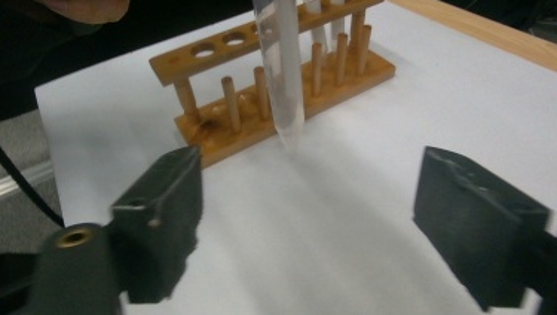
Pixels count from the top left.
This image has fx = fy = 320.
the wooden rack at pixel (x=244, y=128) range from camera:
0.31 meters.
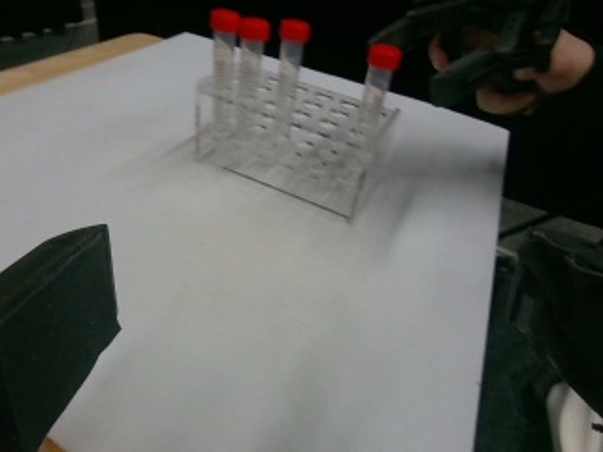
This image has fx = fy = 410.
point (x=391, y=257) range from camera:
0.31 meters.
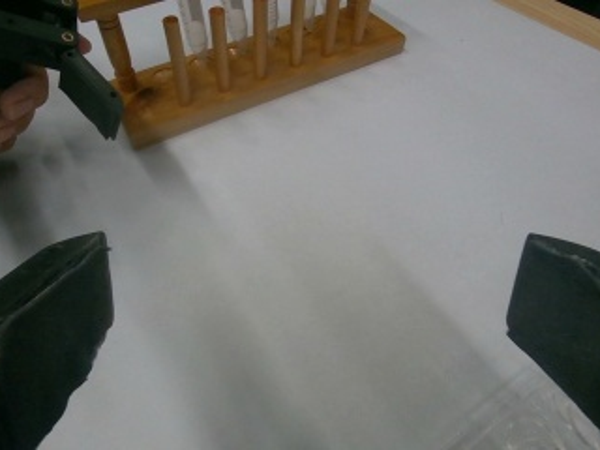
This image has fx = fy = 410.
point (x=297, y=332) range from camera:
0.20 meters.
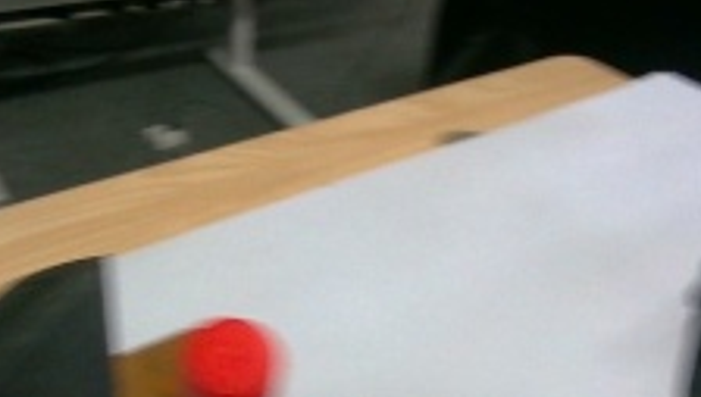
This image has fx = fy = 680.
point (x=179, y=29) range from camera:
2.16 meters.
